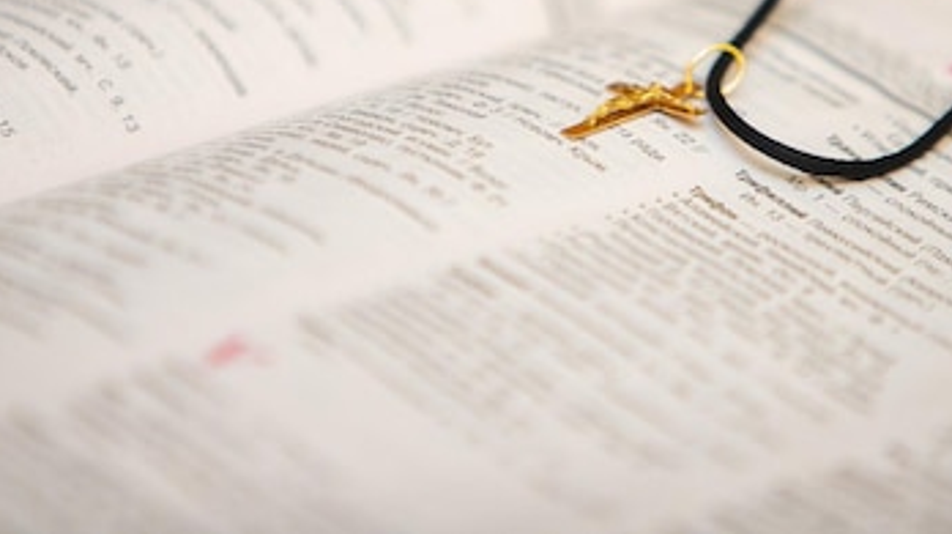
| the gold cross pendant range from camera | 15.6 inches. |
